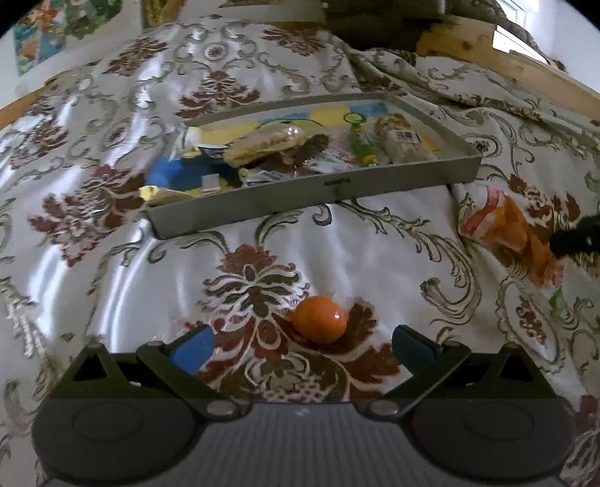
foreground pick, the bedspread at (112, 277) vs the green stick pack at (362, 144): bedspread
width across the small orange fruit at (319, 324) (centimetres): 3
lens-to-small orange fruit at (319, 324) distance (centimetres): 17
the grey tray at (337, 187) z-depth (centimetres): 24
